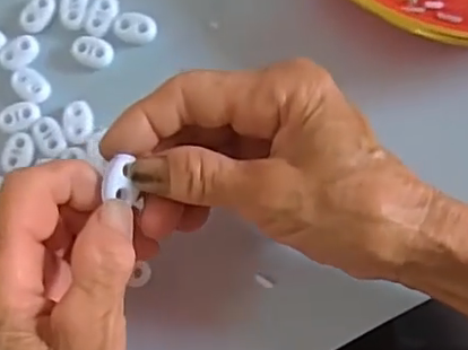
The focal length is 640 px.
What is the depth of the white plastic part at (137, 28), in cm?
32.8
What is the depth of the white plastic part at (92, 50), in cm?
33.0
